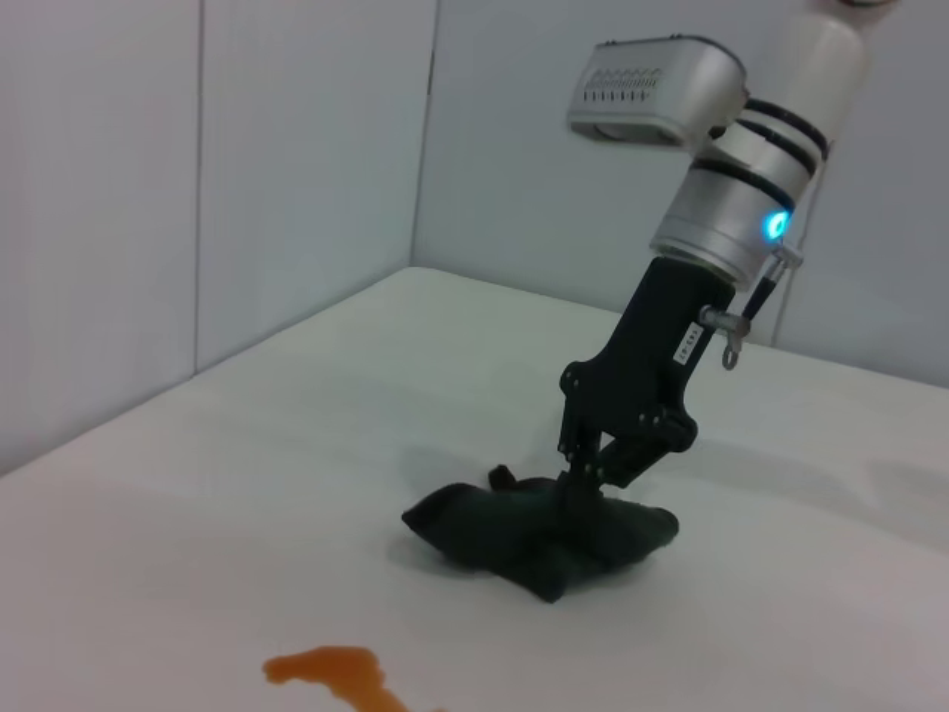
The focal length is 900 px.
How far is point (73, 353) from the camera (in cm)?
55.1
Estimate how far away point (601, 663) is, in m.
0.44
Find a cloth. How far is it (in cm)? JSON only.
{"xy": [549, 534], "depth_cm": 49.1}
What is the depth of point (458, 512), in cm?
49.3
